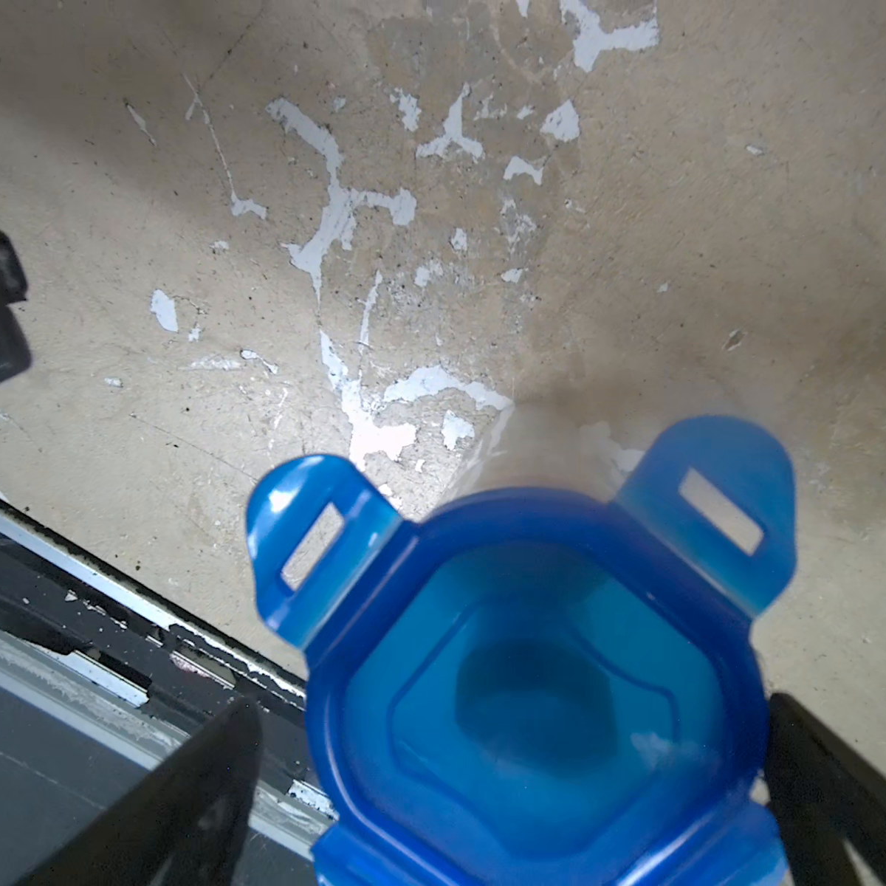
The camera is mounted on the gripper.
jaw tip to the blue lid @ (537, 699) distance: 0.9 cm
